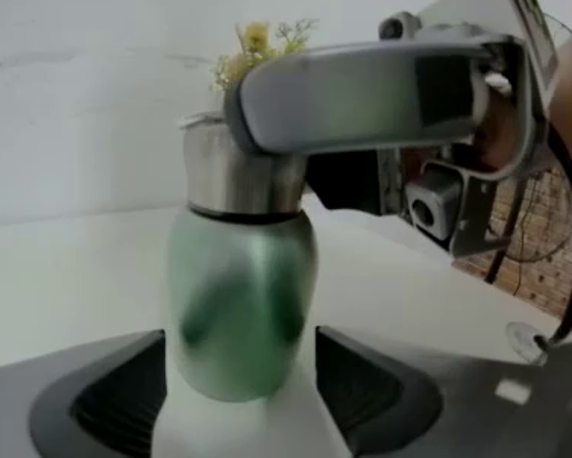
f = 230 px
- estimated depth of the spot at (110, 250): 235 millimetres
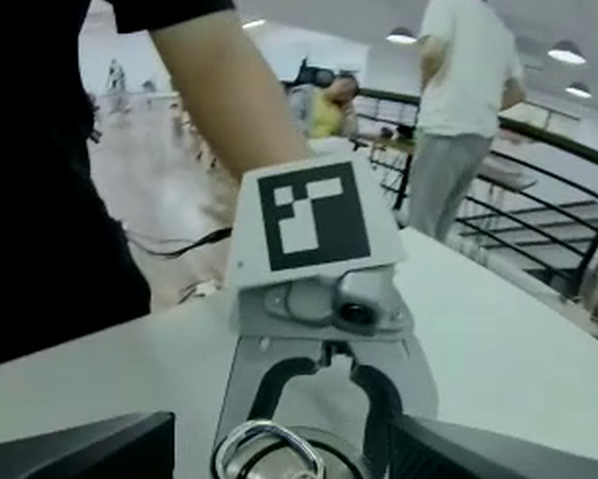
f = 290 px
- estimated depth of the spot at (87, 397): 184 millimetres
